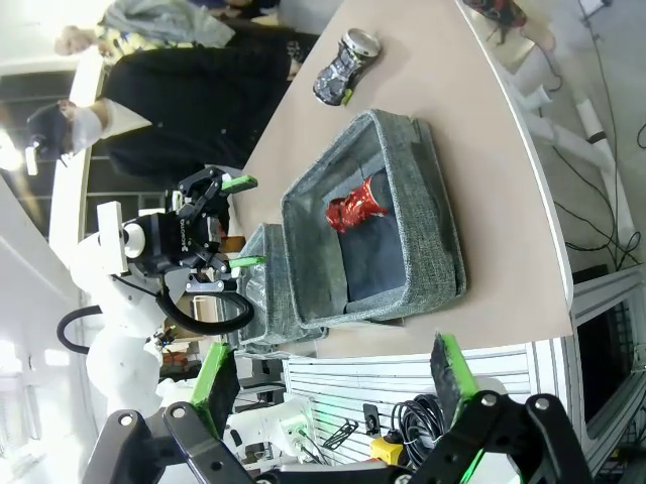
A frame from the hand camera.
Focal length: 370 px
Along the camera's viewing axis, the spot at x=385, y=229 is 49 centimetres out.
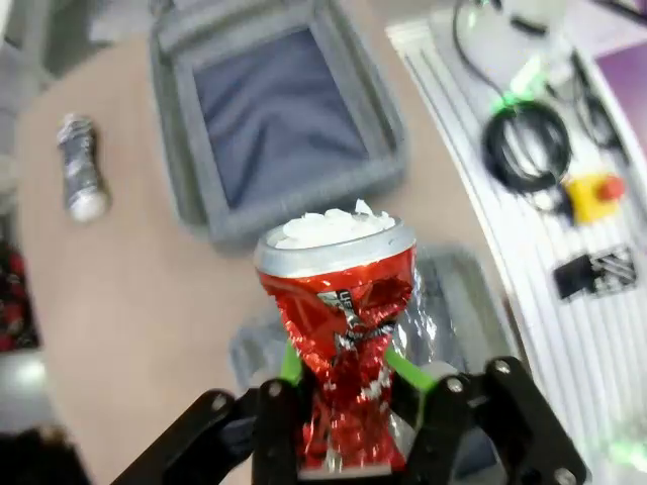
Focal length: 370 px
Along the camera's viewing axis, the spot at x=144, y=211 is 41 centimetres out.
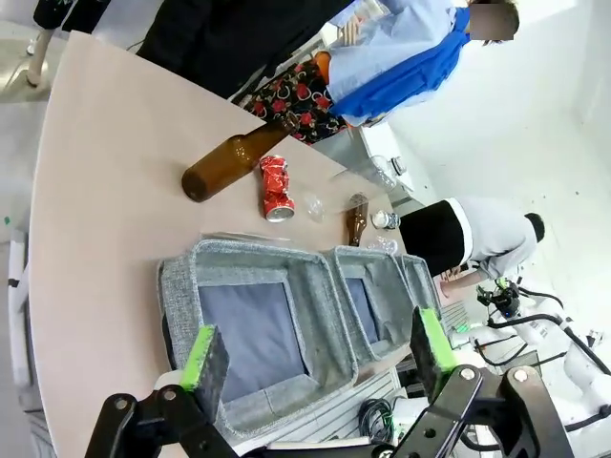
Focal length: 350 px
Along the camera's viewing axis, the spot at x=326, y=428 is 73 centimetres out.
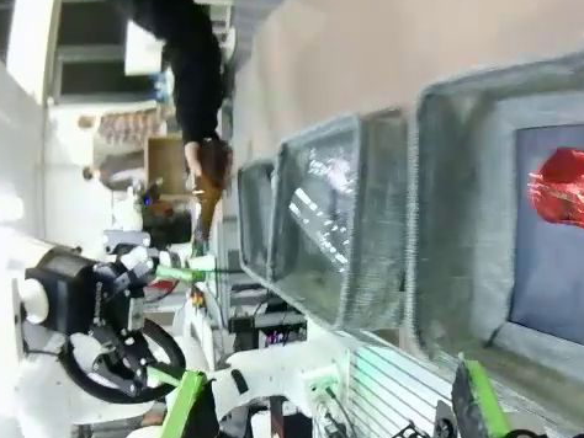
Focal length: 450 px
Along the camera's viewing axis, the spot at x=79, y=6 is 477 centimetres out.
